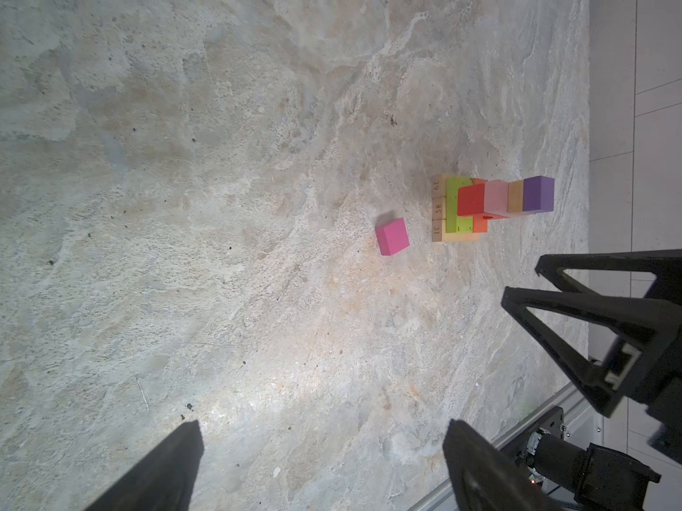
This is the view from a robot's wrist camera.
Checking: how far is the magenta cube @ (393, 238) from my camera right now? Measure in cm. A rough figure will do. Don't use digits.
thirty centimetres
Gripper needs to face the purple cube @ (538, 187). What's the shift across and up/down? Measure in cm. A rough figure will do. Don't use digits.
right twenty-one centimetres; up three centimetres
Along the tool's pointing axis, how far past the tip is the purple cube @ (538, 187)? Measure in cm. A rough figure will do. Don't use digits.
twenty-one centimetres
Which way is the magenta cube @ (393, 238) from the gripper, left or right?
right
